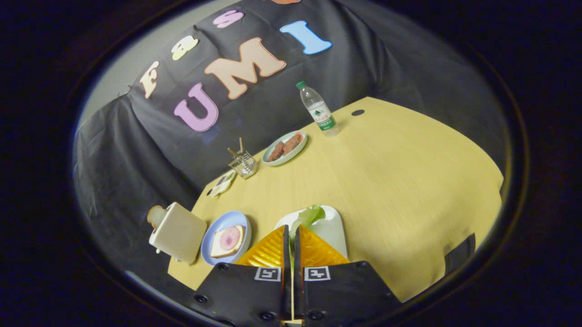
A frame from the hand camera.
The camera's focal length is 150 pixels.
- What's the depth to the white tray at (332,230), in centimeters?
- Somewhere near 21.2 centimeters.
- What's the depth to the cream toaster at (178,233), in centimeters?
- Somewhere near 32.1 centimeters.
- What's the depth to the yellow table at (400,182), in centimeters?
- Somewhere near 22.4 centimeters.
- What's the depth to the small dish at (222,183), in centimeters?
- Somewhere near 70.3 centimeters.
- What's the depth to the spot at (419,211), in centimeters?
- Somewhere near 16.1 centimeters.
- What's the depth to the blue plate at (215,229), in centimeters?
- Somewhere near 38.4 centimeters.
